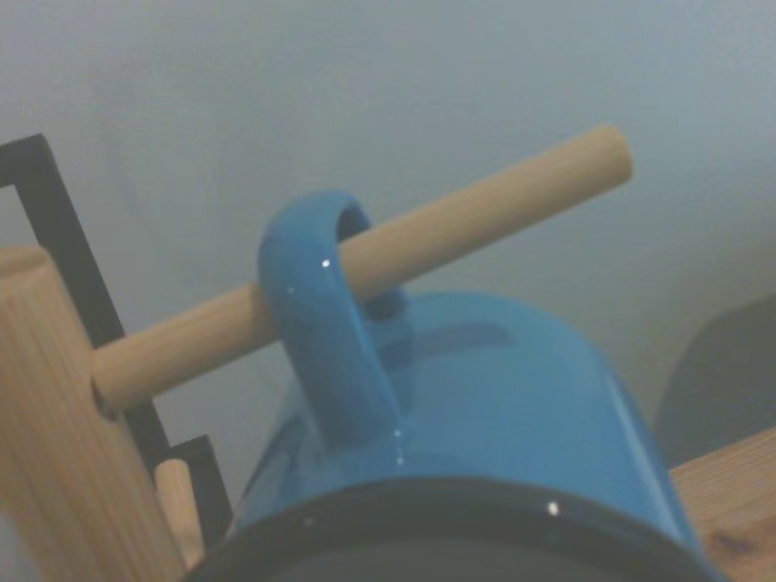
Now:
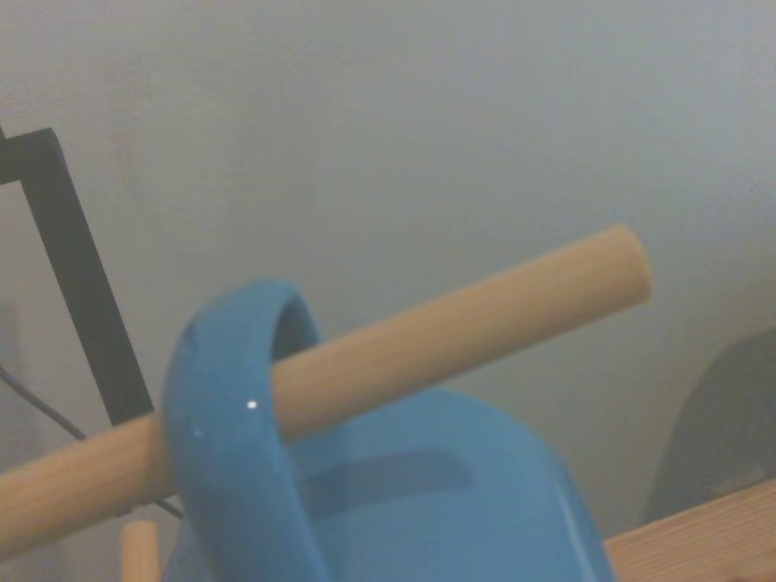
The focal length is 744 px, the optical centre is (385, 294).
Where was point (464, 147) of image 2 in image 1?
[443, 135]
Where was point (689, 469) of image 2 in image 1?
[679, 442]
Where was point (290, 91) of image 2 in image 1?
[270, 88]
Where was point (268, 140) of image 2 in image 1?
[252, 136]
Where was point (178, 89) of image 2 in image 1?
[162, 90]
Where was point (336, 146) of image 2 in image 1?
[318, 139]
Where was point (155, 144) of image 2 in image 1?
[142, 145]
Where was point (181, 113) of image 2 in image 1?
[166, 113]
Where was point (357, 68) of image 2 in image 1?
[334, 63]
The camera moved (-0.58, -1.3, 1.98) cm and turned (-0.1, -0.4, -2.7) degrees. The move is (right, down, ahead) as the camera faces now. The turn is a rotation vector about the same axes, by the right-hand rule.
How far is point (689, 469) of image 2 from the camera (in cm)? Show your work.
Same point in image 1: (679, 442)
Lens distortion: small
Corrected for the turn = (679, 442) rotated by (0.1, 0.4, 2.7) degrees = (678, 455)
Disparity in y = 455 - 469 = -14 px
Pixels from centre = 455 - 294 = 161 px
Depth = (focal length × move down - pixels from centre × move ahead) / disparity = (744 × (-1.3) - 161 × 1.98) / (-14) = (-967.2 - 318.78) / (-14) = -1285.98 / (-14) = 91.9 cm
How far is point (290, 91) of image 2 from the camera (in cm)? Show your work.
Same point in image 1: (270, 88)
Lens distortion: small
Corrected for the turn = (270, 88) rotated by (0.1, 0.4, 2.7) degrees = (285, 82)
Disparity in y = 82 - 91 = -9 px, too small to triangulate
Depth ≈ 57.0 cm
